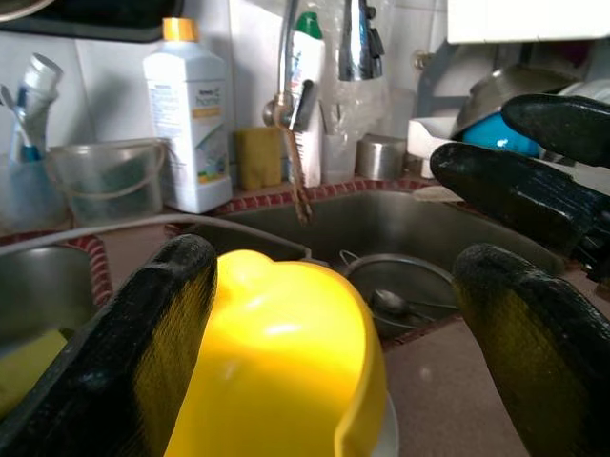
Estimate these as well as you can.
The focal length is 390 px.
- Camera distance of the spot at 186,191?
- approximately 48.1cm
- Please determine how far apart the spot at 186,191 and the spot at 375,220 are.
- approximately 32.0cm
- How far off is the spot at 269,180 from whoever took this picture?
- approximately 60.0cm
